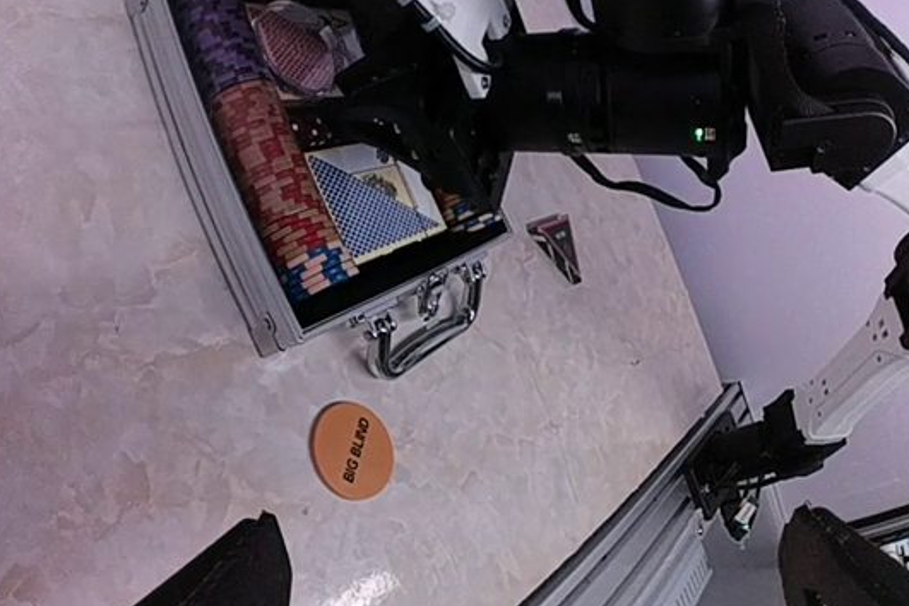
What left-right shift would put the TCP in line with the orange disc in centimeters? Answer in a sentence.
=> To be in line with the orange disc, the fingertips should slide 8.5 centimetres left.
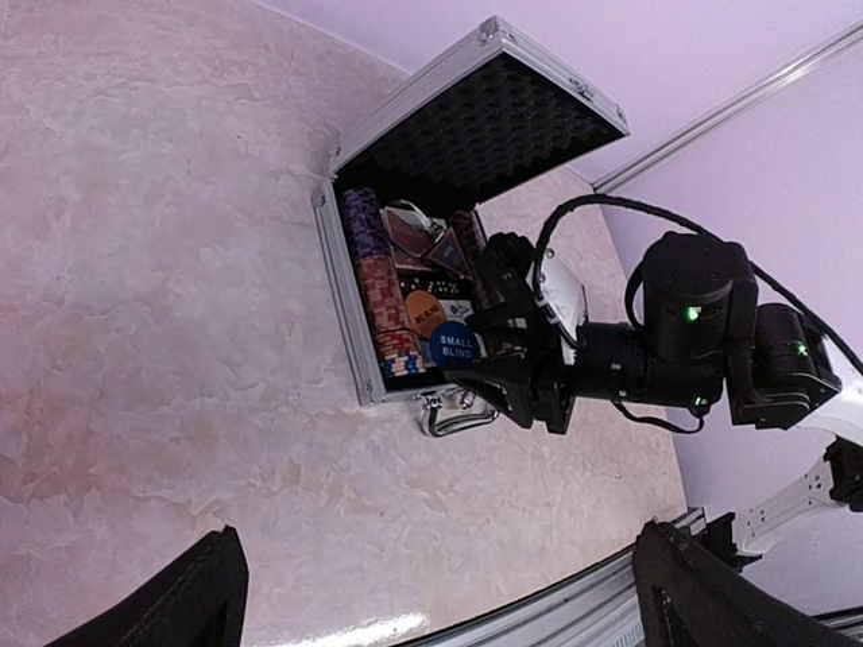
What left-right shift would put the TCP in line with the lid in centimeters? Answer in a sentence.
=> To be in line with the lid, the fingertips should slide 5.2 centimetres right.
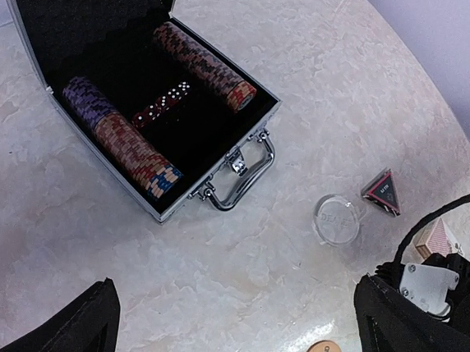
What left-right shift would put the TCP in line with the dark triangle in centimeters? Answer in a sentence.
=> To be in line with the dark triangle, the fingertips should slide 20.7 centimetres right.
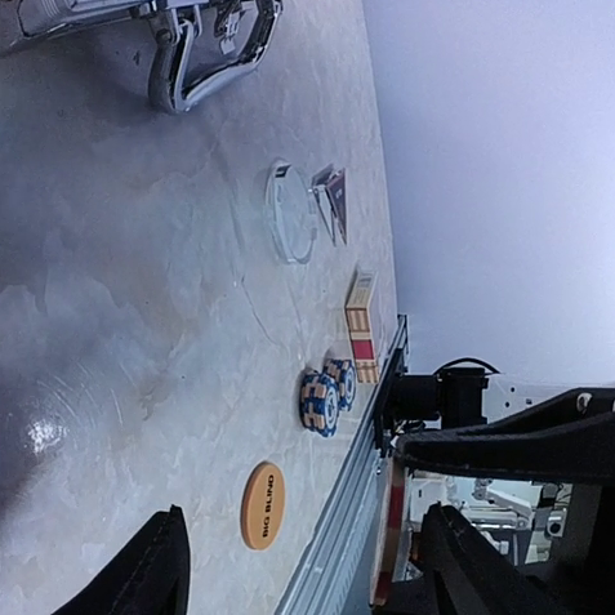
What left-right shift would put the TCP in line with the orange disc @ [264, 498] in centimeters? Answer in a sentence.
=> To be in line with the orange disc @ [264, 498], the fingertips should slide 1.9 centimetres left.
